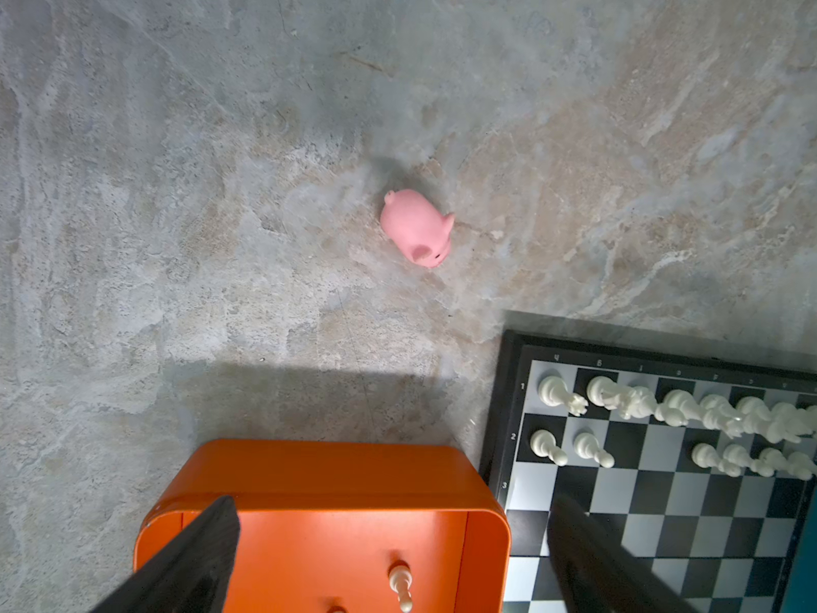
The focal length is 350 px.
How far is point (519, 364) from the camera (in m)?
0.219
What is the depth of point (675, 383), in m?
0.239
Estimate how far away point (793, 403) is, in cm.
26.0
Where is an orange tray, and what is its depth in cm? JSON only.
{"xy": [345, 509], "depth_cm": 16.4}
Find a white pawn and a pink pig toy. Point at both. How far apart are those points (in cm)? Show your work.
White pawn: at (587, 448), depth ≈ 22.5 cm
Pink pig toy: at (417, 228), depth ≈ 18.8 cm
Offset across the image ≈ 16.9 cm
Depth offset = 22.5 - 18.8 = 3.7 cm
Total distance = sqrt(offset across the image^2 + depth offset^2) = sqrt(16.9^2 + 3.7^2) = 17.3 cm
